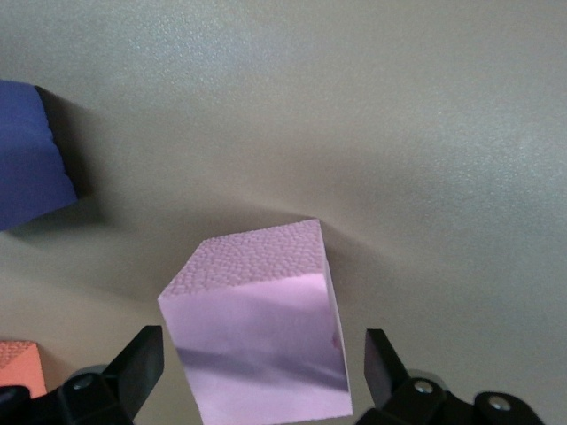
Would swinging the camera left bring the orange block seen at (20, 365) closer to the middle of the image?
Yes
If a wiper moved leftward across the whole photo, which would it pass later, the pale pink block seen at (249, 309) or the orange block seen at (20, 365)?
The orange block
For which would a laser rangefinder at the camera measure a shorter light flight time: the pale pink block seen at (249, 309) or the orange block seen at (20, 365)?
The pale pink block
